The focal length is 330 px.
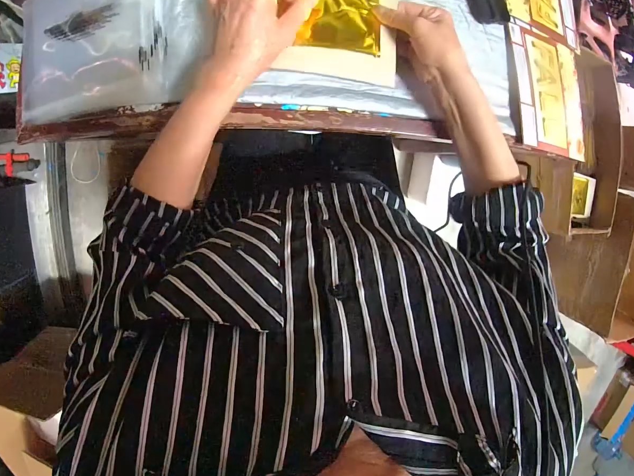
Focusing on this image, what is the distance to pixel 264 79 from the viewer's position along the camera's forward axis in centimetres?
34.8

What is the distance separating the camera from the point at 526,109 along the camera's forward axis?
0.372m

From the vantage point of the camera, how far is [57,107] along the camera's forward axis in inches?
11.91

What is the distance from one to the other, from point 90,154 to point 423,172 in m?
1.170

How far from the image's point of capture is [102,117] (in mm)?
324

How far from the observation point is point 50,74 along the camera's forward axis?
287 mm

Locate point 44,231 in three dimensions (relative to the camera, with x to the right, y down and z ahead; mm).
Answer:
(-947, -11, 861)

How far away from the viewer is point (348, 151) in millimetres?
545

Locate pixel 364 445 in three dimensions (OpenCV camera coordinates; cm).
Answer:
(3.1, 11.3, 15.4)

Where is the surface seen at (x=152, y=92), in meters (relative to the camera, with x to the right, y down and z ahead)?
(-0.191, -0.174, 0.328)

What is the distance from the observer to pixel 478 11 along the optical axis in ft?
1.131

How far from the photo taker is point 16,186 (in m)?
0.822

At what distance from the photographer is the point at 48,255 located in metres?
0.891

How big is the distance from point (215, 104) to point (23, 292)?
1031 millimetres
